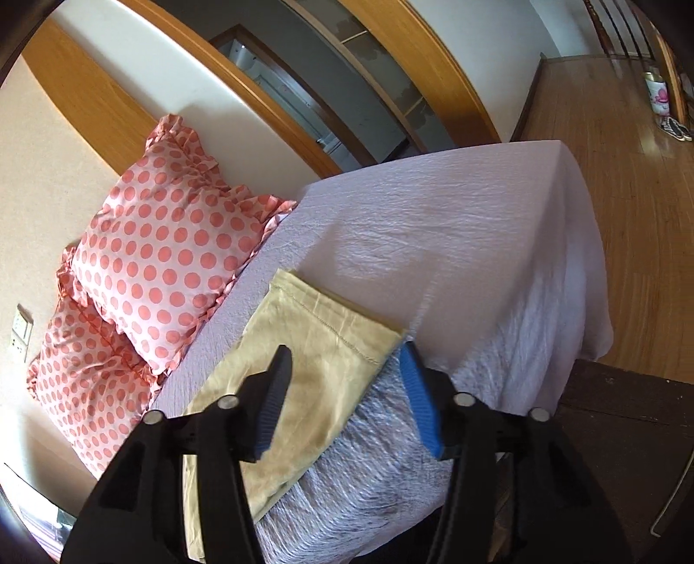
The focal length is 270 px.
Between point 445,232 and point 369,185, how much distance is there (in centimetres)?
17.1

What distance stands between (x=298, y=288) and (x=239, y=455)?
0.575 feet

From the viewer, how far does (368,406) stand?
4.78 inches

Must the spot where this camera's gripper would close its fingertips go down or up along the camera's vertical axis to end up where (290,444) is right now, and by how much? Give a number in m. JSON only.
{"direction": "down", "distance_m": 0.055}

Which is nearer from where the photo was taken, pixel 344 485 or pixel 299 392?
pixel 344 485

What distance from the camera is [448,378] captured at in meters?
0.086

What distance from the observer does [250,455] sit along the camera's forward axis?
65mm

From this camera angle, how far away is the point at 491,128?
1.104 metres

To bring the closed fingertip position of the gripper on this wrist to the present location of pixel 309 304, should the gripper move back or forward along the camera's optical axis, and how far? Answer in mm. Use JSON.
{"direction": "forward", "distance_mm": 78}

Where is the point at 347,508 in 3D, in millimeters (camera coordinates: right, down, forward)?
(0, 103, 90)

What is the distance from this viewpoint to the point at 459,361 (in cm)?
10.6

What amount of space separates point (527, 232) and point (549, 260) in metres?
0.019

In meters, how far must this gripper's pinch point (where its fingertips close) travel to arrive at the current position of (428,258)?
0.078

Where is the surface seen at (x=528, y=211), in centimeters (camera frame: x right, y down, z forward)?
(10.5, -4.1, 12.5)

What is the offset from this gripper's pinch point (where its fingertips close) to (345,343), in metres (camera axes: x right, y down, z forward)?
(-0.002, 0.000, 0.025)

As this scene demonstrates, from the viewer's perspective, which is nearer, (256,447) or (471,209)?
(256,447)

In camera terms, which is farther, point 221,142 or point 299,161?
point 299,161

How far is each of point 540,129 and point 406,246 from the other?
1.882 meters

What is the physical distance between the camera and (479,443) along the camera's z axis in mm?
54

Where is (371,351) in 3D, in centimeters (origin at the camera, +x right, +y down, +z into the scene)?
(1.3, 3.7, 13.9)

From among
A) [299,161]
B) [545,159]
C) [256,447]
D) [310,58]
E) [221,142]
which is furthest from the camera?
[310,58]

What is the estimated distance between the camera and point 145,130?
1.407ft

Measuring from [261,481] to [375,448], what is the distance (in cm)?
7.4

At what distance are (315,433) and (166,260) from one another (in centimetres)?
40.4

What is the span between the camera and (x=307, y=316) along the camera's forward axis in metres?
0.199

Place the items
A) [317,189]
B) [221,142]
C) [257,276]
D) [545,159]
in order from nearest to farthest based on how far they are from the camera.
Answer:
[545,159] → [257,276] → [317,189] → [221,142]

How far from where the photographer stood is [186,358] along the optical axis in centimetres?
39.0
